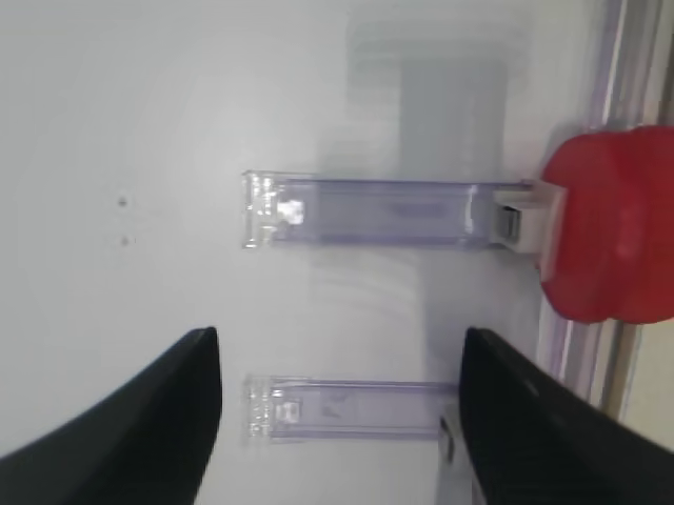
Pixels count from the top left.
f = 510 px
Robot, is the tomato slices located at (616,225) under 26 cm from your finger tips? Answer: yes
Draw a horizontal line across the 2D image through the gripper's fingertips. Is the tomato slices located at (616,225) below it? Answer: no
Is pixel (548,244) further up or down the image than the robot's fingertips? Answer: up
